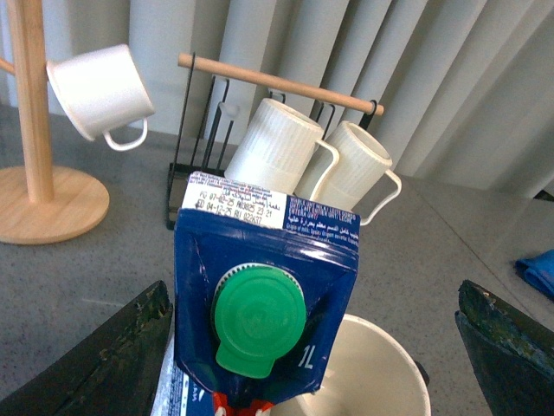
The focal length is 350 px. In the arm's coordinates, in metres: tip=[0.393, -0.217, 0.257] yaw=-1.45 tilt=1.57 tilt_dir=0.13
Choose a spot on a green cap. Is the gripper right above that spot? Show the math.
Green cap: at (260, 307)
Where the gripper would land: (307, 286)
Error right in the image ≈ -0.014 m
Error up in the image ≈ -0.014 m
Image right, in the arm's axes = (cos(yaw), sin(yaw)) = (cos(-1.45), sin(-1.45)) = (0.121, -0.993)
Image up, in the arm's axes = (-sin(yaw), cos(yaw)) = (0.993, 0.121)
Move = error right · image right + error up · image up = -0.014 · (0.121, -0.993) + (-0.014) · (0.993, 0.121) = (-0.016, 0.012) m
Target = tip + move = (0.393, -0.217) + (-0.016, 0.012) = (0.377, -0.205) m
Distance to move = √((-0.016)² + 0.012²) = 0.02000 m
Lined up (within 0.02 m)? 0.02000 ≥ 0.02, so no
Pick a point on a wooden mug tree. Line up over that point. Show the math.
Wooden mug tree: at (50, 204)
Where the gripper would land: (307, 286)
Error right in the image ≈ -0.198 m
Error up in the image ≈ 0.230 m
Image right, in the arm's axes = (cos(yaw), sin(yaw)) = (cos(-1.45), sin(-1.45)) = (0.121, -0.993)
Image up, in the arm's axes = (-sin(yaw), cos(yaw)) = (0.993, 0.121)
Move = error right · image right + error up · image up = -0.198 · (0.121, -0.993) + 0.230 · (0.993, 0.121) = (0.204, 0.224) m
Target = tip + move = (0.393, -0.217) + (0.204, 0.224) = (0.597, 0.007) m
Distance to move = √(0.204² + 0.224²) = 0.303 m
Lined up already (within 0.02 m)? 0.303 ≥ 0.02, so no
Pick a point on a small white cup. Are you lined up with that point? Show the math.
Small white cup: at (99, 88)
Where the gripper would land: (307, 286)
Error right in the image ≈ -0.155 m
Error up in the image ≈ 0.222 m
Image right, in the arm's axes = (cos(yaw), sin(yaw)) = (cos(-1.45), sin(-1.45)) = (0.121, -0.993)
Image up, in the arm's axes = (-sin(yaw), cos(yaw)) = (0.993, 0.121)
Move = error right · image right + error up · image up = -0.155 · (0.121, -0.993) + 0.222 · (0.993, 0.121) = (0.202, 0.181) m
Target = tip + move = (0.393, -0.217) + (0.202, 0.181) = (0.595, -0.036) m
Distance to move = √(0.202² + 0.181²) = 0.271 m
Lined up (within 0.02 m)? 0.271 ≥ 0.02, so no
